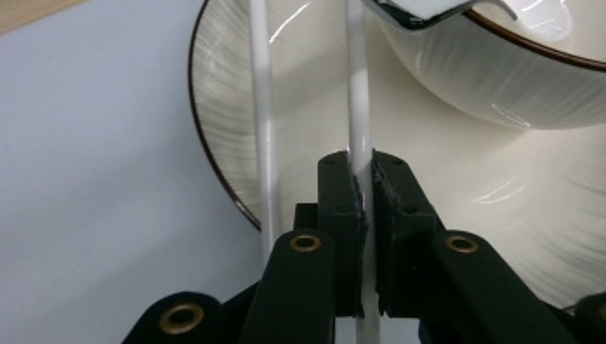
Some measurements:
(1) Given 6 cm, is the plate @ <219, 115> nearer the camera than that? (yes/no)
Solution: no
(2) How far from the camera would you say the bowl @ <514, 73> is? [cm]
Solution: approx. 8.8 cm
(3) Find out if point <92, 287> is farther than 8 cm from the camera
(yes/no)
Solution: yes
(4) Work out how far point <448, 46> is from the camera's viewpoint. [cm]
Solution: approx. 9.3 cm
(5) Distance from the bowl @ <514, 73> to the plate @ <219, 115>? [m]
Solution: approx. 0.091 m
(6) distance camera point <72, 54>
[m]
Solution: approx. 0.171 m
